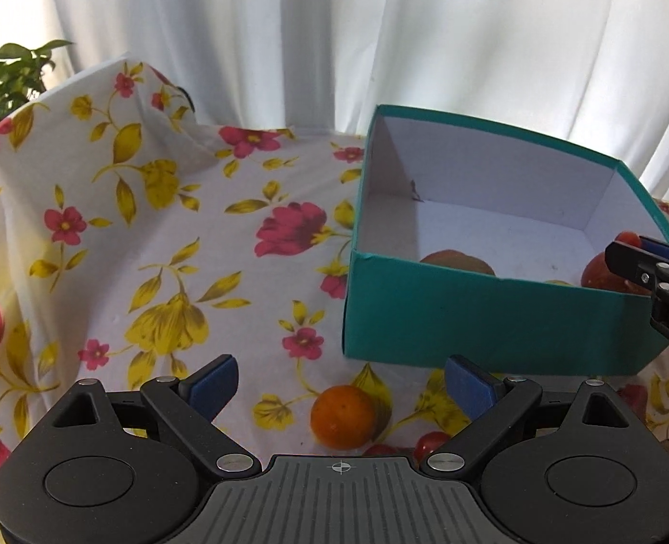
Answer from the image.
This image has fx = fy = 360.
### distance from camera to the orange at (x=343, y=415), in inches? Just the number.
7.7

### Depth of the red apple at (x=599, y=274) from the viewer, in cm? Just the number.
20.9

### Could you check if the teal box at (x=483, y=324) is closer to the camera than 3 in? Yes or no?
no

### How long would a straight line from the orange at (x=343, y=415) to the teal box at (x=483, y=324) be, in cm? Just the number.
9.9

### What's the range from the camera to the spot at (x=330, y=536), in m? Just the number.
0.041

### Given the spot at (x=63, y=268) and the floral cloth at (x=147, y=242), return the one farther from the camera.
floral cloth at (x=147, y=242)

